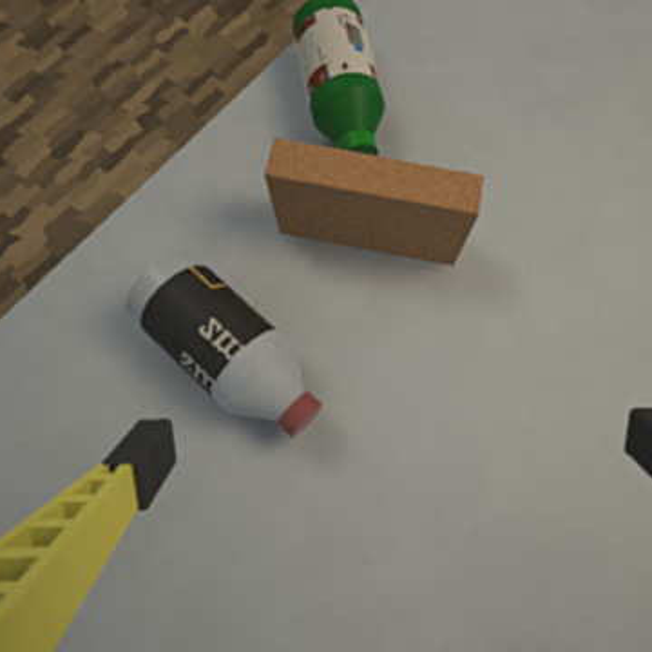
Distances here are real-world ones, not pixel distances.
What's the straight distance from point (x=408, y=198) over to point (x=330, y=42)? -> About 6.3 inches
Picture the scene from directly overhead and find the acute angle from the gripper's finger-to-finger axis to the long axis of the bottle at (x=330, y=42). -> About 79°
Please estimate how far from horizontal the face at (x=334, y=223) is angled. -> About 90°
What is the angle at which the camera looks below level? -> About 73°
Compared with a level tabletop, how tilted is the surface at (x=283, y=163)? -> About 0°
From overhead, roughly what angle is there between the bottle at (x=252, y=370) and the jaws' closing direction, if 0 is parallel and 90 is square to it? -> About 43°
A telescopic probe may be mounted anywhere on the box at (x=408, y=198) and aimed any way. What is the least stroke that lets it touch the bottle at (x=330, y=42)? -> About 1.1 inches
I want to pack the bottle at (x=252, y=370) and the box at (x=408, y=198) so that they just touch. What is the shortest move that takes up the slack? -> About 2.4 inches
